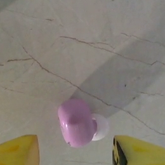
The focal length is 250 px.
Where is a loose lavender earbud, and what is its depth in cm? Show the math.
Position in the image: (76, 123)
Edges: (74, 98), (90, 141)
Size in pixels = √((90 - 74)² + (141 - 98)²) = 46 px
Real size ≈ 2.1 cm
Depth = focal length × real size / size in pixels = 250 × 2.1 / 46 = 11.4 cm
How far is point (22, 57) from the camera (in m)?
0.10
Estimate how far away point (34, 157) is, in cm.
8.5
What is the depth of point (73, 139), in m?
0.11
